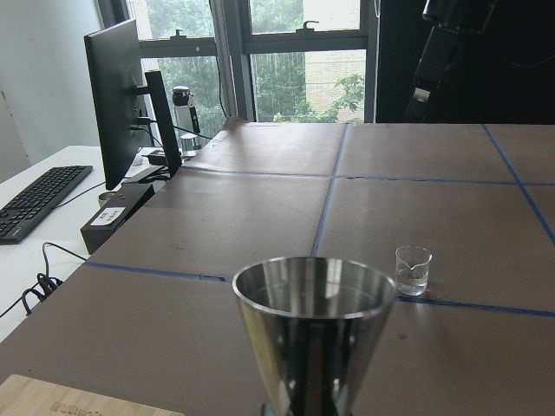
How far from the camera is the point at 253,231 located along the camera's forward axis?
30.33 inches

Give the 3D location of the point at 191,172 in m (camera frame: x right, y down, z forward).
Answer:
(-0.222, -0.098, 1.034)

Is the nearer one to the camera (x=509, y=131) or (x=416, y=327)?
(x=416, y=327)

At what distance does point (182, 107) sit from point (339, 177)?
2.010 ft

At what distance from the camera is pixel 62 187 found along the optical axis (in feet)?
3.943

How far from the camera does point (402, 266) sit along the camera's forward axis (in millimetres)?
587

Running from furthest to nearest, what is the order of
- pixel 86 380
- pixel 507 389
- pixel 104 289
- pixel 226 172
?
pixel 226 172 → pixel 104 289 → pixel 86 380 → pixel 507 389

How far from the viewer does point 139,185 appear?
1.070 m

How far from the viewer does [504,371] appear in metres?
0.470

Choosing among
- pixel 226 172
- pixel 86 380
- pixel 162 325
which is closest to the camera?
pixel 86 380

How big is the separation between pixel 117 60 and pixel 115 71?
0.117 feet

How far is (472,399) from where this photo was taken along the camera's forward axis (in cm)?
44.2

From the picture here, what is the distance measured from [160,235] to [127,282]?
13.8cm

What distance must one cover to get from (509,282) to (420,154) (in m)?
0.499

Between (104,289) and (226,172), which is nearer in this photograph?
(104,289)

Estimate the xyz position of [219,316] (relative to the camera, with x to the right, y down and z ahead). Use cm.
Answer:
(-8.4, 15.3, 57.9)

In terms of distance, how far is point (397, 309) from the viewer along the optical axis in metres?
0.568

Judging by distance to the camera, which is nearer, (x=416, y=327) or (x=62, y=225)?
(x=416, y=327)

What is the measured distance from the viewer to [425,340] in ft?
1.701

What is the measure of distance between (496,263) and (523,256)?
2.08 inches

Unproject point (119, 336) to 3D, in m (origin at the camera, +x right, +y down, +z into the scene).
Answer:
(-0.220, 0.175, 0.559)

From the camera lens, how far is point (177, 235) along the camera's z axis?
775 mm

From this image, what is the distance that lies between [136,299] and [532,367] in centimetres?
54.3
